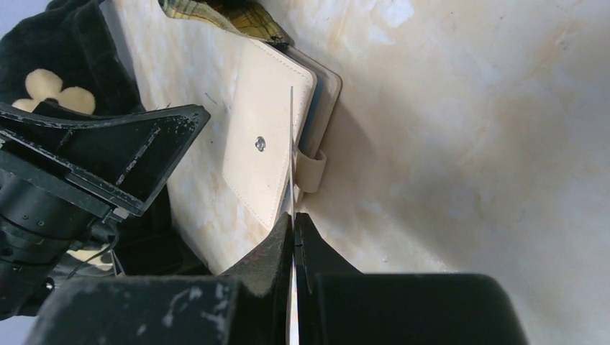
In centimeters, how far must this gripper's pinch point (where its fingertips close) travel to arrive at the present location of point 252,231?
11.5

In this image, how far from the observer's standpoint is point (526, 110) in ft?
0.317

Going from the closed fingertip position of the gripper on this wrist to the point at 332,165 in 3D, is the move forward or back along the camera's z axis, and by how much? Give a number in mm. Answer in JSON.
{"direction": "forward", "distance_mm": 19}

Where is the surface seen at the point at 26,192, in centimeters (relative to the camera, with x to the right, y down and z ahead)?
(-18.1, 1.2, 20.0)

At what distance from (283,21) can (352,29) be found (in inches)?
2.15

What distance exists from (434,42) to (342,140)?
62mm

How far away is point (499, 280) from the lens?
0.112 m

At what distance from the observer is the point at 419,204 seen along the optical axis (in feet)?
0.432

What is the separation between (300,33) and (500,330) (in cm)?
16.7

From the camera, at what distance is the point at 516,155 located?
10.1cm

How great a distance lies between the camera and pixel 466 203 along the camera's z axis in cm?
11.6

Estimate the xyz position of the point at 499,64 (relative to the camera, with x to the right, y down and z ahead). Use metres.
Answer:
(0.063, -0.036, 0.100)

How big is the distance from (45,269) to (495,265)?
28.2cm

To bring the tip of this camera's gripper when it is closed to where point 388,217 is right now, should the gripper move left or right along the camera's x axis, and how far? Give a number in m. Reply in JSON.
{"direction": "right", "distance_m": 0.043}

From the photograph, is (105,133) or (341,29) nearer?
(341,29)

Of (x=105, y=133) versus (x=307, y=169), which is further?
(x=105, y=133)

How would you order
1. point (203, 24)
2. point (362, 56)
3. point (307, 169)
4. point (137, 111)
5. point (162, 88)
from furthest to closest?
point (137, 111)
point (162, 88)
point (203, 24)
point (307, 169)
point (362, 56)

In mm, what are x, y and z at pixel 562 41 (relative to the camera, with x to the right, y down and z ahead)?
(73, -38, 87)

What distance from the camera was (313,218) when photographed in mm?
189

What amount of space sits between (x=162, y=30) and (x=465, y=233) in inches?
13.85

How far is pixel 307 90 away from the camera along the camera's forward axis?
5.86 inches

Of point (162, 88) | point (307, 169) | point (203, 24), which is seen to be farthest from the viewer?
point (162, 88)

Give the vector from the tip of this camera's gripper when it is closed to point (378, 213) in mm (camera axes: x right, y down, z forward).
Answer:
(39, -2, 1)

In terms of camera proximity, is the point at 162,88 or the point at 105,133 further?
the point at 162,88

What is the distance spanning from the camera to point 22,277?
0.696 ft

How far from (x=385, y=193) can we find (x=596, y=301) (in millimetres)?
78

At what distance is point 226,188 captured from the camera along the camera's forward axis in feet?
0.907
